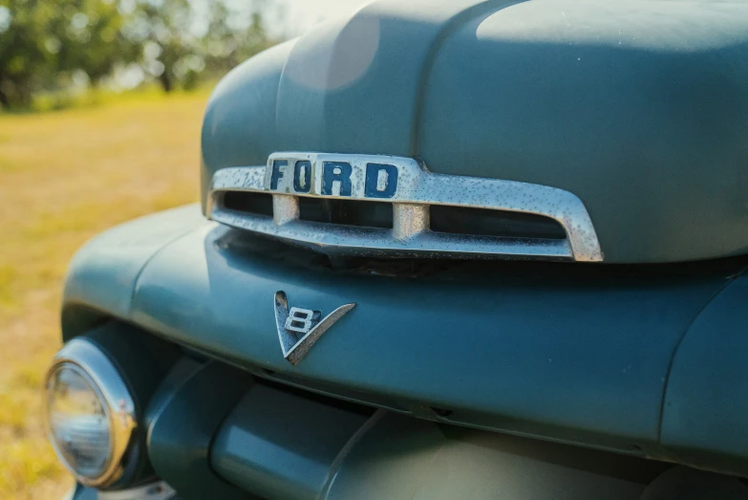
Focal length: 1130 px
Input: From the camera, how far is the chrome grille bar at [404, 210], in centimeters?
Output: about 135.8 cm
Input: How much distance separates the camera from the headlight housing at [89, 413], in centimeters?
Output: about 169.2 cm
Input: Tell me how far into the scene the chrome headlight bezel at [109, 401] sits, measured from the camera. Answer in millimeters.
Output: about 1648 mm
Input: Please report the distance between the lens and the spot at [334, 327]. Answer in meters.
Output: about 1.371 m
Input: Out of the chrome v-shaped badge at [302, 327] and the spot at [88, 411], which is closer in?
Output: the chrome v-shaped badge at [302, 327]
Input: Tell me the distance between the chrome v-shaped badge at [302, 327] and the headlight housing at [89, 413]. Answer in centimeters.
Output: about 47.6 cm
